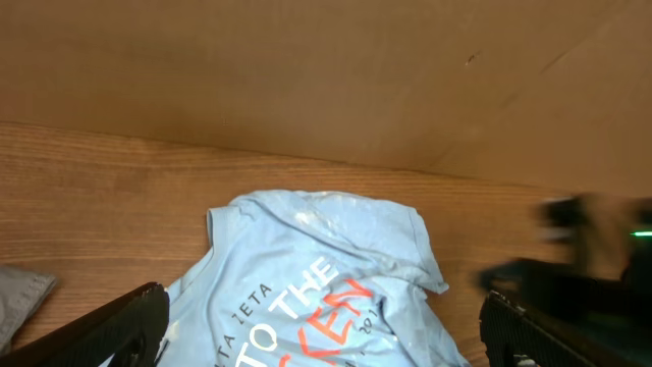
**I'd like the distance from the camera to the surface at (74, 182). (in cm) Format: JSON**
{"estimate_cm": 39.1}

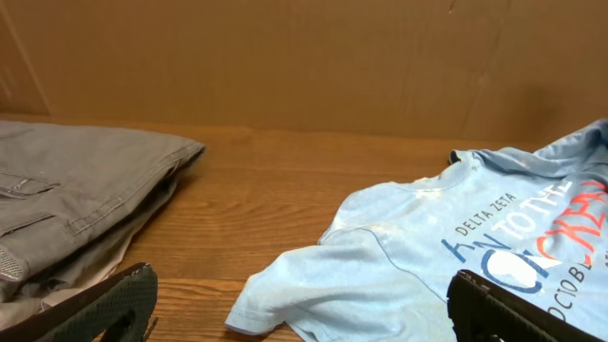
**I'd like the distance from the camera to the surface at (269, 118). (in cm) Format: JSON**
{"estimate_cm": 60.7}

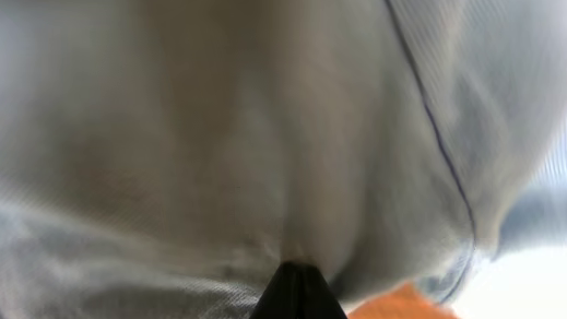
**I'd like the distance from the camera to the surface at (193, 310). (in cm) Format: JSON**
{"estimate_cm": 10.4}

